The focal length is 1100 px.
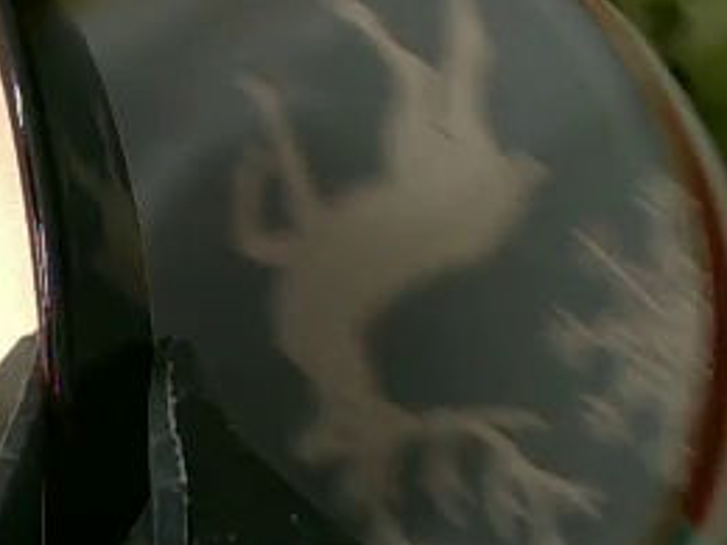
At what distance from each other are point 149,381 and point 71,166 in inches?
1.08

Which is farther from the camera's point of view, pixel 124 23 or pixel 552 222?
pixel 124 23

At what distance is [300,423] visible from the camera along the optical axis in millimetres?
252

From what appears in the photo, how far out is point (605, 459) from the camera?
0.22 metres

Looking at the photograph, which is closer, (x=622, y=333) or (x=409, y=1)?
(x=622, y=333)

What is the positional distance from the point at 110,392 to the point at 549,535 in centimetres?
12.4

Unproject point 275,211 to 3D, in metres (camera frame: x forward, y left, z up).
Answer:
(0.265, 0.022, 0.015)

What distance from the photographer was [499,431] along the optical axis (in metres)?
0.23

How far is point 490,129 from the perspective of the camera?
0.24 meters

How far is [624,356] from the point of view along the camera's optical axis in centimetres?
21.8

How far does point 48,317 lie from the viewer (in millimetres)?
116

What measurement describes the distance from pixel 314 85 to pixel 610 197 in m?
0.08

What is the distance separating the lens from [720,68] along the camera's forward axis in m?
0.28

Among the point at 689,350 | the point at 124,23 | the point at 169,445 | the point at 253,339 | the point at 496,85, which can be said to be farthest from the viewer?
the point at 124,23

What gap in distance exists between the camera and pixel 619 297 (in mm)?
220

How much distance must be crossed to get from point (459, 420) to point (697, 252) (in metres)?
0.06

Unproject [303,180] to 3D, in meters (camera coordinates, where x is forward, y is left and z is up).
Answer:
(0.263, 0.015, 0.022)
